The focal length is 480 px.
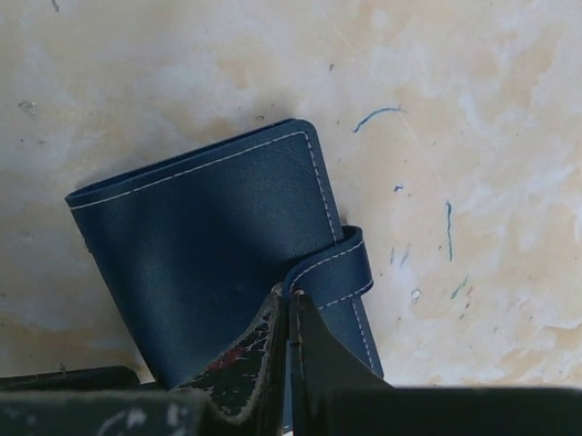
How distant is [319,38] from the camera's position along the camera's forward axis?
156 millimetres

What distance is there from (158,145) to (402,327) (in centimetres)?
11.7

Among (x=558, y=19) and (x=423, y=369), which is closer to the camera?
(x=558, y=19)

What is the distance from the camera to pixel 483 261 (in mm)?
193

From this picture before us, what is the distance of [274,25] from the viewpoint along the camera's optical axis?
0.152 metres

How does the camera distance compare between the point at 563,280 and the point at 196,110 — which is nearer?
the point at 196,110

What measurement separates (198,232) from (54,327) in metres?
0.058

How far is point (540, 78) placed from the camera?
178mm

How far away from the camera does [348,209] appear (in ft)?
0.567

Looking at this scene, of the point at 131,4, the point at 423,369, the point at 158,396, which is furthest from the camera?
the point at 423,369

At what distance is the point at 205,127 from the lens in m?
0.154

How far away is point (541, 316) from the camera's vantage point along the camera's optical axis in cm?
20.8

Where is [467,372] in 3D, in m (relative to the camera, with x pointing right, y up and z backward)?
(0.078, -0.068, -0.206)

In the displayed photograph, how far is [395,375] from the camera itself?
0.647ft

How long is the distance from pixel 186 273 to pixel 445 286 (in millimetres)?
104

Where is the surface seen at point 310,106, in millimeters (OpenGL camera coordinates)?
(7, 37, -160)

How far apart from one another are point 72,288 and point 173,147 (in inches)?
2.25
